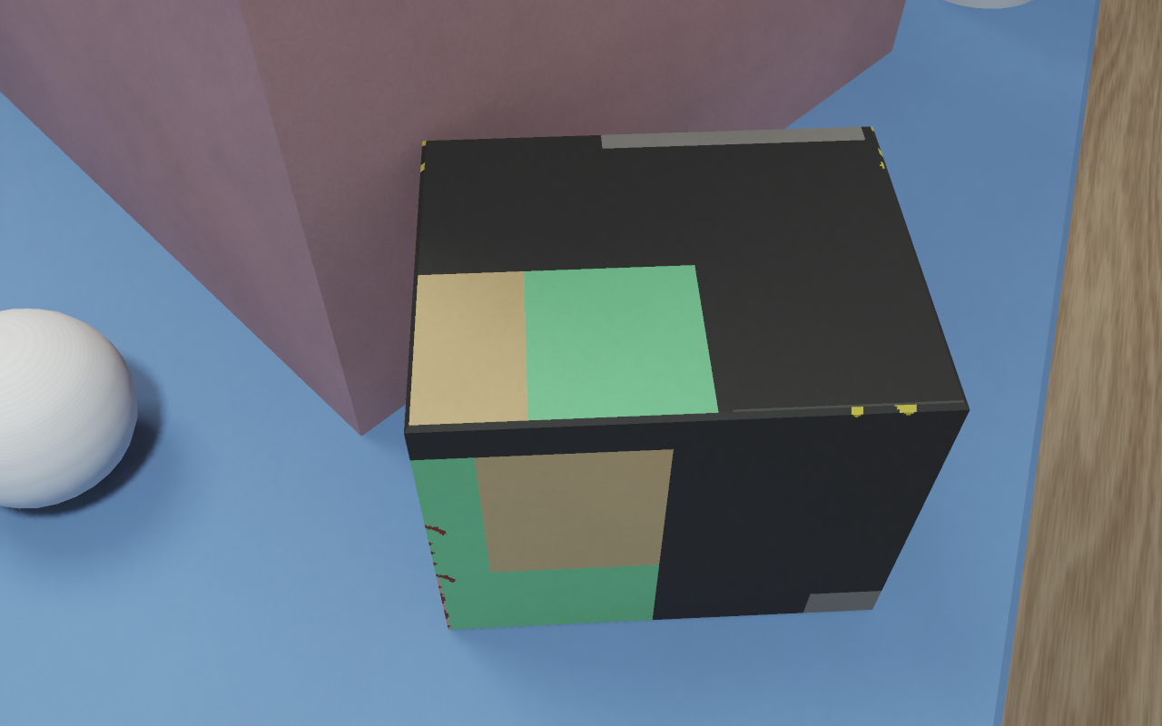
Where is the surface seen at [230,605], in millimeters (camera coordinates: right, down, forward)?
(-69, 47, 209)

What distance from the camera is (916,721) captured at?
0.638 ft

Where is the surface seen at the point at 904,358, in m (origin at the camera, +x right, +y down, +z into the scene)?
(0.049, -0.001, 0.161)

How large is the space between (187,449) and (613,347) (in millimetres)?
116

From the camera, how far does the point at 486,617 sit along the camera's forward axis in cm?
20.1

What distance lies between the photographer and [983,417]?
237 mm

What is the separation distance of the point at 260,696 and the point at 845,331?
0.409 feet

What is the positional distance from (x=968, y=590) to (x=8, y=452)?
0.605 feet

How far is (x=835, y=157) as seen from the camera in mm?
189

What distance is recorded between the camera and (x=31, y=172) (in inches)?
11.29

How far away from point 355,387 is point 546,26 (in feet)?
0.270

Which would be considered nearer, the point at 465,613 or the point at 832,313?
the point at 832,313

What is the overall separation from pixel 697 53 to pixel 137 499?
15.7 cm

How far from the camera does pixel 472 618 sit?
20.1cm

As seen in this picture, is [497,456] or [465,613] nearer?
[497,456]

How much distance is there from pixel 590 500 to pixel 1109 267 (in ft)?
3.526

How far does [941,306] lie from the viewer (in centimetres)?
25.7

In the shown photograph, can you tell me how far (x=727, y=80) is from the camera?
0.854 feet

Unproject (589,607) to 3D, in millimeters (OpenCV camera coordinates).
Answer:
(2, 46, 200)

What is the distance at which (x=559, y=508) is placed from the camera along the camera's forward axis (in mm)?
171

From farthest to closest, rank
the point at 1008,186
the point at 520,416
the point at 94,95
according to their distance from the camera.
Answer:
1. the point at 1008,186
2. the point at 94,95
3. the point at 520,416

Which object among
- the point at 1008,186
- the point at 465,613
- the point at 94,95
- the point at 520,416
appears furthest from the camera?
the point at 1008,186

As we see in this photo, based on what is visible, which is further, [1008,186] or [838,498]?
[1008,186]
